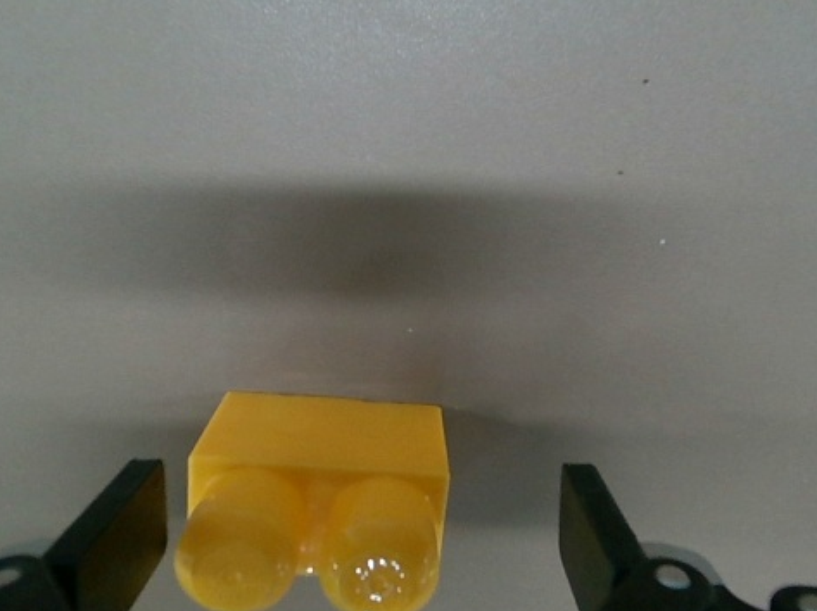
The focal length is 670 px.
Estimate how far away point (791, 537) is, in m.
0.214
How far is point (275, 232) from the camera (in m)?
0.186
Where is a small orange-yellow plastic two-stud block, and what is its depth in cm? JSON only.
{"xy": [320, 485], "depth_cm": 16.5}
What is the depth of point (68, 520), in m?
0.203
